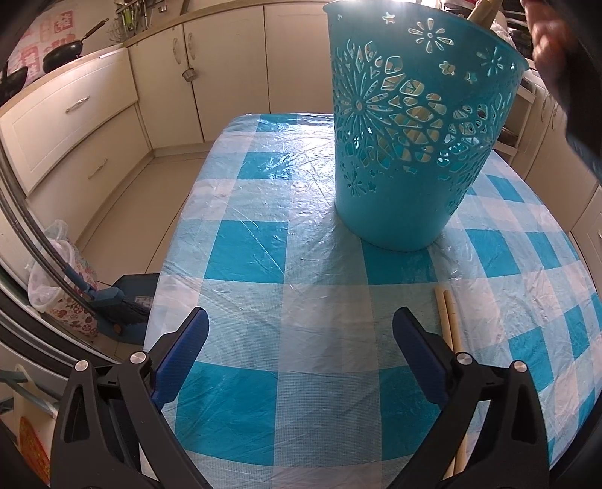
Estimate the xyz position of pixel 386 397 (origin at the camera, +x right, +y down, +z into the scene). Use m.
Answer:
(0.047, 0.082, 0.099)

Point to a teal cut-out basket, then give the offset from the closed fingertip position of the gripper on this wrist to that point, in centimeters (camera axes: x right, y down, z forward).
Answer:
(417, 123), offset (5.5, -9.1, -4.4)

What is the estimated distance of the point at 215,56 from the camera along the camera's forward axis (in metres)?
0.69

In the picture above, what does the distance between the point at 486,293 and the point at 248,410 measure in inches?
7.23

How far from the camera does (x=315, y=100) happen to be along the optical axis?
85.2 centimetres

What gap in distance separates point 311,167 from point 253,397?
0.21 m

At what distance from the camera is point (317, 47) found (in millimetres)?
658

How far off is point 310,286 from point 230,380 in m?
0.08

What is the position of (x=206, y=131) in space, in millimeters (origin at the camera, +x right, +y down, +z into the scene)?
(-468, -572, 1006)

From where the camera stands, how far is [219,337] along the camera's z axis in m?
0.12

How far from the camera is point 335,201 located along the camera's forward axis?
0.19m

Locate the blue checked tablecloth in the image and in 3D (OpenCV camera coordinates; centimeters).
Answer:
(286, 263), at (-0.9, 1.3, 15.6)

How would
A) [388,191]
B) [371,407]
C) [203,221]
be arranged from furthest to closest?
[203,221], [388,191], [371,407]

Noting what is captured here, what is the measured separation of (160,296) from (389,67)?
0.19 metres

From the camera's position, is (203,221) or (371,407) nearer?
(371,407)

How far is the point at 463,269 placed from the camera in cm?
15.0

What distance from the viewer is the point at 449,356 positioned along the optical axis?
0.07 m

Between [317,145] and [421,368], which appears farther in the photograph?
[317,145]

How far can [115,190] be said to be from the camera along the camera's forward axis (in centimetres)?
86.6
